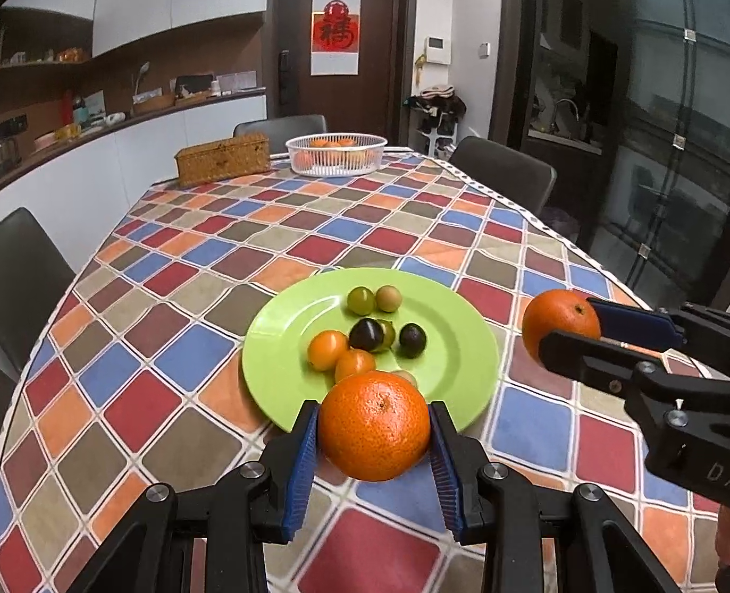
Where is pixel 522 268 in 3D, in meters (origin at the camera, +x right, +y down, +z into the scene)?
(0.221, -0.044, 0.422)

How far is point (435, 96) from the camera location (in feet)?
5.838

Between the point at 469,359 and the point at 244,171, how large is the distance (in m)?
0.752

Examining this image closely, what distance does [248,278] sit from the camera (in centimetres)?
38.2

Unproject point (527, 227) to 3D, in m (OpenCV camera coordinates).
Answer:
(0.299, -0.135, 0.547)

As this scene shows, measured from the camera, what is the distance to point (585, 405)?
9.20 inches

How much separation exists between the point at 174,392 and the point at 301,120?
3.766 feet

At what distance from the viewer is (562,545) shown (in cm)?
5.2

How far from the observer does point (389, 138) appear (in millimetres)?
2218

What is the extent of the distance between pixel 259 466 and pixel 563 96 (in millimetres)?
3161

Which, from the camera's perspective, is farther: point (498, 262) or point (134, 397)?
point (498, 262)

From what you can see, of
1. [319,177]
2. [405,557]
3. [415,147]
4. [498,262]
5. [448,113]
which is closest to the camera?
[405,557]

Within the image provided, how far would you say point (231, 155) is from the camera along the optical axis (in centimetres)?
73.5

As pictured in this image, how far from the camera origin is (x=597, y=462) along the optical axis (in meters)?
0.186

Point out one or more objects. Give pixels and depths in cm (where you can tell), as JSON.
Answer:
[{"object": "checked cloth", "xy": [281, 230], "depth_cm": 48.9}, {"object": "glass door", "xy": [685, 125]}, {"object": "green plate", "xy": [446, 316], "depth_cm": 30.7}, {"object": "wicker box", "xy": [222, 159], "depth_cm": 73.0}, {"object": "white basket", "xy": [335, 154], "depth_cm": 72.5}]

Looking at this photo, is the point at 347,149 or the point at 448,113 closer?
the point at 347,149

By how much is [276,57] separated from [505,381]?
89.46 inches

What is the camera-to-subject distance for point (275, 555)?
144 mm
